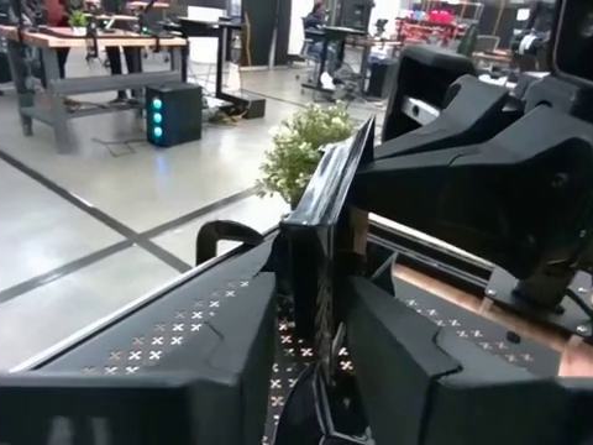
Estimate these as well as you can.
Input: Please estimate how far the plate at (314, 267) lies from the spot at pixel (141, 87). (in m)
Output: 3.81 m
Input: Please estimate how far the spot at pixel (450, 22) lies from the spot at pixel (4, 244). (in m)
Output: 5.12 m
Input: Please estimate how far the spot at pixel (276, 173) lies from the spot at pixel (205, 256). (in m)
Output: 0.17 m
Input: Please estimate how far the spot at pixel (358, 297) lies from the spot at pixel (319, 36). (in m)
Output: 5.84 m
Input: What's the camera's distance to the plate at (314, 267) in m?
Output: 0.10 m
